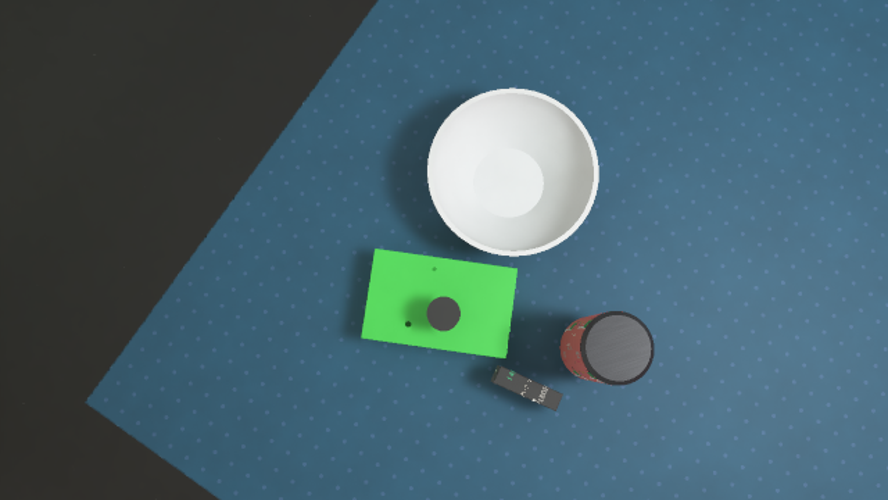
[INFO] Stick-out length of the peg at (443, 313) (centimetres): 3.3 cm
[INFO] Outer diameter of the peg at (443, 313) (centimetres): 3.3 cm
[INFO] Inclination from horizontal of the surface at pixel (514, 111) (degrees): 52°
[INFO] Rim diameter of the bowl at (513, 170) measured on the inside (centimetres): 16.1 cm
